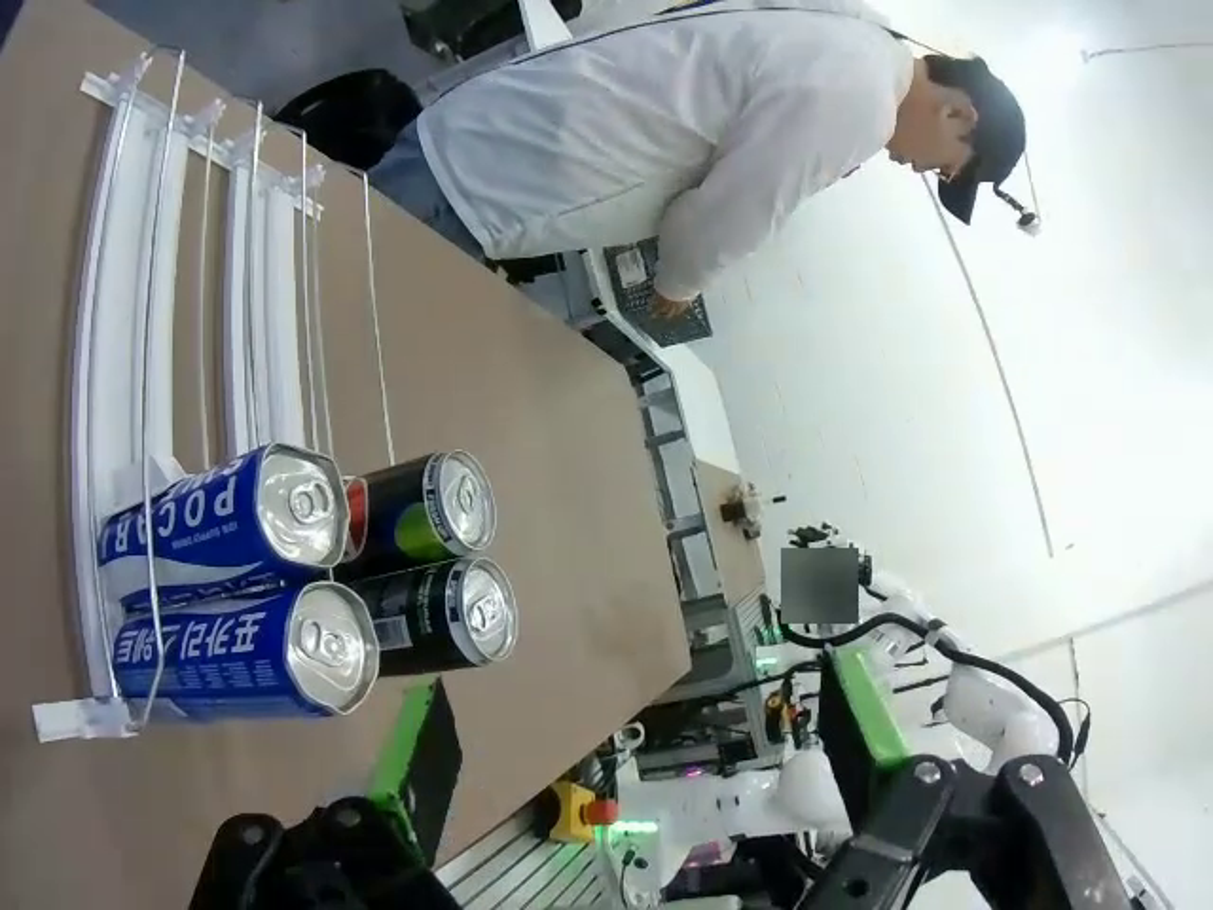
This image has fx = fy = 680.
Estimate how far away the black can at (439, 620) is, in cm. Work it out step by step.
Physical size ≈ 5.2 cm
Edge pixels: (429, 568), (450, 668)
Size in the image = √((450 - 429)² + (668 - 568)²) = 102 px
Depth = focal length × physical size / size in the image = 680 × 5.2 / 102 = 34.7 cm
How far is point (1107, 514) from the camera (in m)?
3.821
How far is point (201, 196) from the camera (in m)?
0.373
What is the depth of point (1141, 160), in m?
3.517
